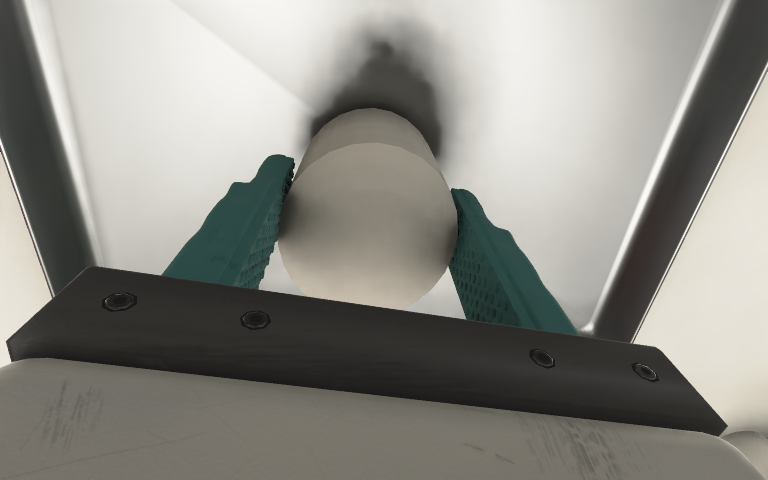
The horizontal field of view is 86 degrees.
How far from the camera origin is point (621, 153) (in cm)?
22.1

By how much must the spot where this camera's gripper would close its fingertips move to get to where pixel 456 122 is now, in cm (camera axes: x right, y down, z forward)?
(4.3, -4.0, 2.4)

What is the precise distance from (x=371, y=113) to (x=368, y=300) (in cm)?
8.2

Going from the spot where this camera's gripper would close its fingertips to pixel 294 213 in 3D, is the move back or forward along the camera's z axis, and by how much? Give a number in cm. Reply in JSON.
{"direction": "back", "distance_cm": 3.5}

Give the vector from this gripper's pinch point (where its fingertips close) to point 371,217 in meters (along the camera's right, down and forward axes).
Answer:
(0.002, 0.011, -0.035)

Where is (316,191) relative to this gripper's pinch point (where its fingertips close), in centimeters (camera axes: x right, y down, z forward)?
(-1.7, 0.2, -4.0)

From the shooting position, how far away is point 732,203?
24.4 centimetres

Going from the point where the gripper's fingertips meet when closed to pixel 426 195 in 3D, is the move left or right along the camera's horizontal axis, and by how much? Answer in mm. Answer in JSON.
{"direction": "right", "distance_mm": 21}

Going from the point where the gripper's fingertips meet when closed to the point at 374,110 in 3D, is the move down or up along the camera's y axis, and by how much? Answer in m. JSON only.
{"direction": "up", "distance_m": 0.041}

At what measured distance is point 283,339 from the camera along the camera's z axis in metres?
0.07

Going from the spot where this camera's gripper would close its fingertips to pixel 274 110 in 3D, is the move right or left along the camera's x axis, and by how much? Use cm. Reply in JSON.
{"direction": "left", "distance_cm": 4.7}

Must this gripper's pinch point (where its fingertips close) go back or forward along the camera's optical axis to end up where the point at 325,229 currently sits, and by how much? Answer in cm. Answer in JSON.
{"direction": "back", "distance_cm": 3.3}

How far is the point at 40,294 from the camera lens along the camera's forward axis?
251mm

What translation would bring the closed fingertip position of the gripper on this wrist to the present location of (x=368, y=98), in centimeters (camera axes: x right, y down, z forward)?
(-0.1, -5.0, 1.6)

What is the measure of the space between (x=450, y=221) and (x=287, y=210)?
6.0 cm

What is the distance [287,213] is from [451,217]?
0.06m

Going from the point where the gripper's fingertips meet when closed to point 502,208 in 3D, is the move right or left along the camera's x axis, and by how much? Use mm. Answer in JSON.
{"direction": "right", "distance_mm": 73}

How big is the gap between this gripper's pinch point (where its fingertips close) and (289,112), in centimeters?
6.1

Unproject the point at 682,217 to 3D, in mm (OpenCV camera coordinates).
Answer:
(152, -11, 211)

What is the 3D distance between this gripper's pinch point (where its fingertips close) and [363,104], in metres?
0.05
